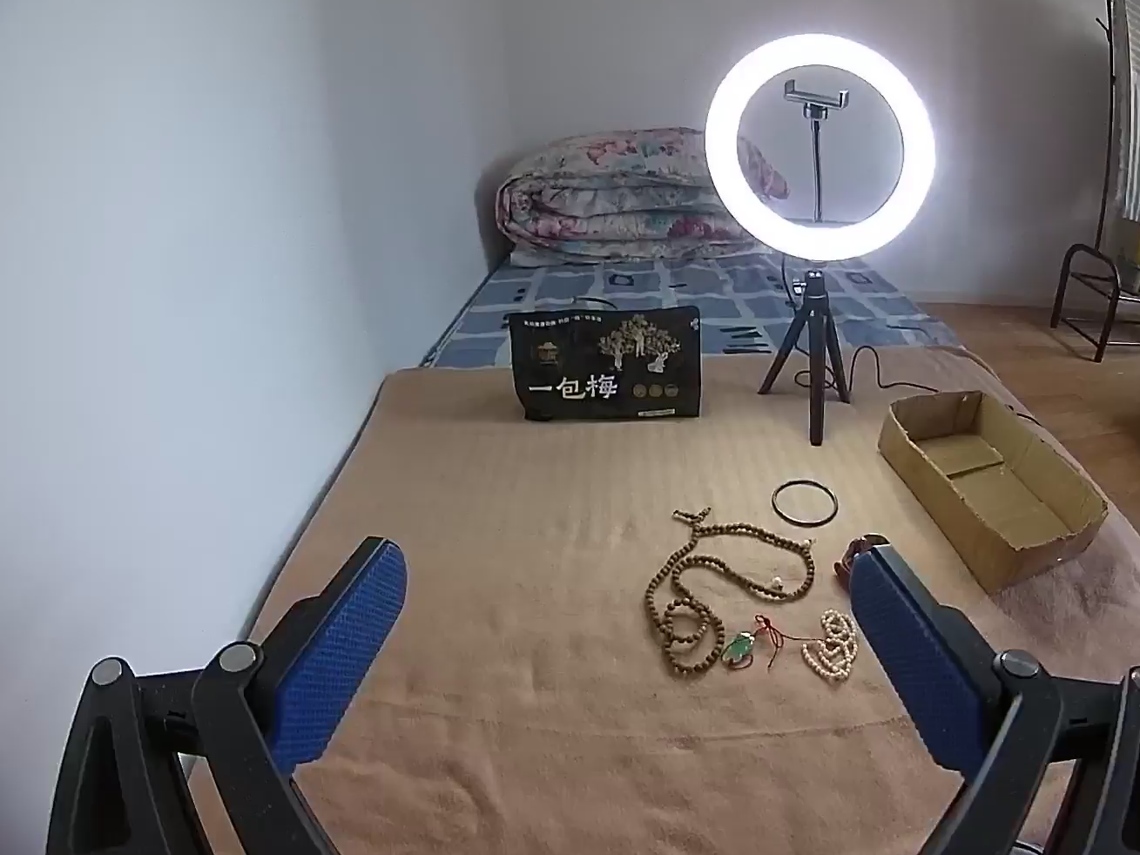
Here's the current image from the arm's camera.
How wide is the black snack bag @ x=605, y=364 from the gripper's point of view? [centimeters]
Approximately 14.3 cm.
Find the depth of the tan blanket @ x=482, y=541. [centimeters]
Maybe 50.9 cm.
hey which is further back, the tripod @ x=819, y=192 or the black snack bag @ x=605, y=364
It's the black snack bag.
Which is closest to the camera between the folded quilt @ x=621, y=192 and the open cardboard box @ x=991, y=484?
It looks like the open cardboard box is nearer.
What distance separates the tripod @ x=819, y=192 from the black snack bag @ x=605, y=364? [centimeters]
Just about 33.0 cm.
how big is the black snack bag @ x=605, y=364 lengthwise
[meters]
Around 0.237 m, longest side.
